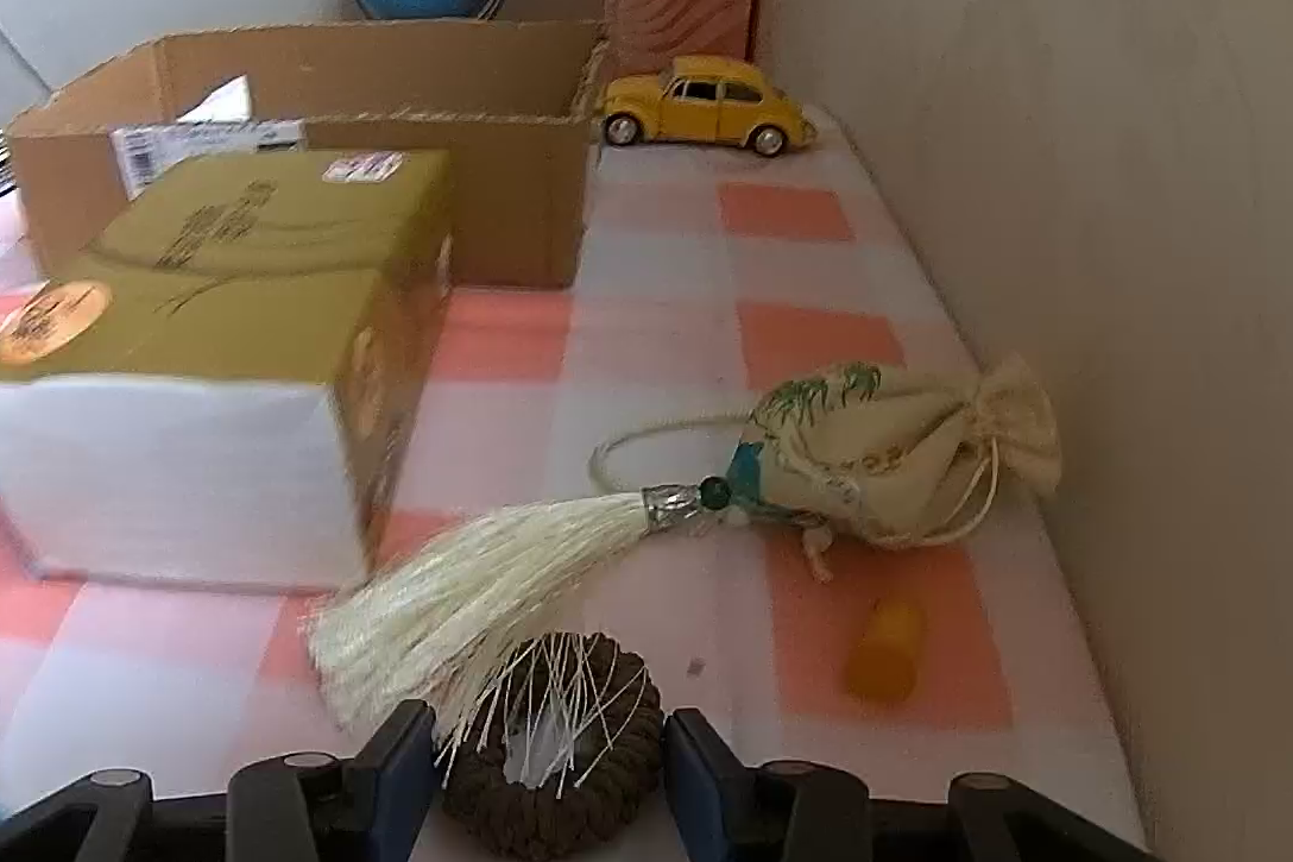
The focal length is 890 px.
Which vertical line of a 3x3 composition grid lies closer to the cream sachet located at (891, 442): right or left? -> Right.
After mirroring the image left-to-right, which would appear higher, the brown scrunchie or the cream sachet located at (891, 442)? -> The cream sachet.
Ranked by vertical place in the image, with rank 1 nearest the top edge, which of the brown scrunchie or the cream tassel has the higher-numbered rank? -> The brown scrunchie.
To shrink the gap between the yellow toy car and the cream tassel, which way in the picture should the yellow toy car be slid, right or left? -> Left.
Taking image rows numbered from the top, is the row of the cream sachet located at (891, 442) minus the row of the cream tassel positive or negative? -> Negative.
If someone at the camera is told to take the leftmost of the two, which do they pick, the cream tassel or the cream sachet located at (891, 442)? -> The cream tassel.
